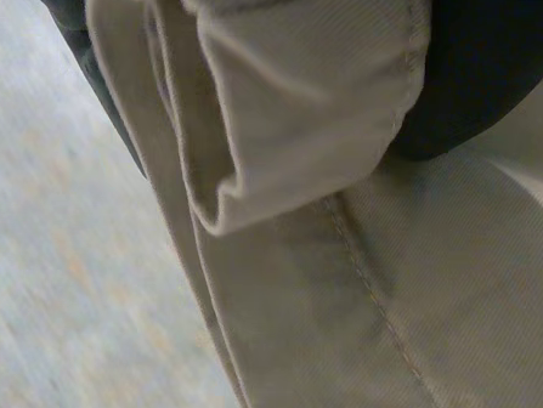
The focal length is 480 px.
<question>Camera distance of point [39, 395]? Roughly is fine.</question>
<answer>0.67 m</answer>
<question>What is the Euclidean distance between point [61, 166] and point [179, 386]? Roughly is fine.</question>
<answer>0.37 m</answer>
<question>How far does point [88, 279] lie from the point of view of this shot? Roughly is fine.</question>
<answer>0.70 m</answer>
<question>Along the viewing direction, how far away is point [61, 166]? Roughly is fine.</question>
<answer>0.73 m</answer>
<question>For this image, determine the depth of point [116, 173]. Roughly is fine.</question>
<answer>0.74 m</answer>
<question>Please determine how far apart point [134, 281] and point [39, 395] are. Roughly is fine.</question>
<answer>0.19 m</answer>
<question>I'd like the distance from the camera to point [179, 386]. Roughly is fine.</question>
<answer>0.69 m</answer>
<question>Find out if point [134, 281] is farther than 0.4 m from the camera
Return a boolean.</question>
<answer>true</answer>
